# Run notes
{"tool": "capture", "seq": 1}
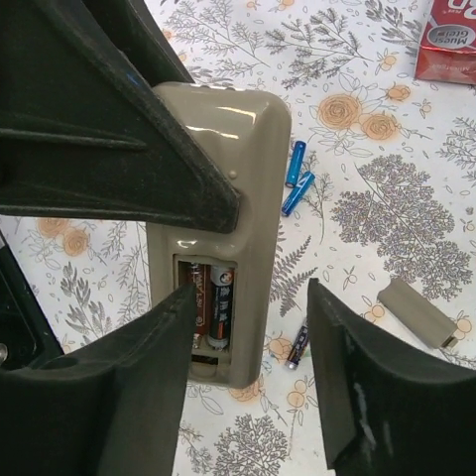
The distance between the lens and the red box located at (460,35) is 31.8 cm.
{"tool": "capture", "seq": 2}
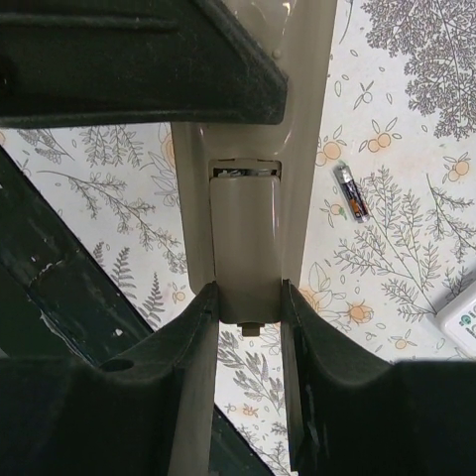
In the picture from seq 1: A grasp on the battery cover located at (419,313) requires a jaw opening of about 2.5 cm.
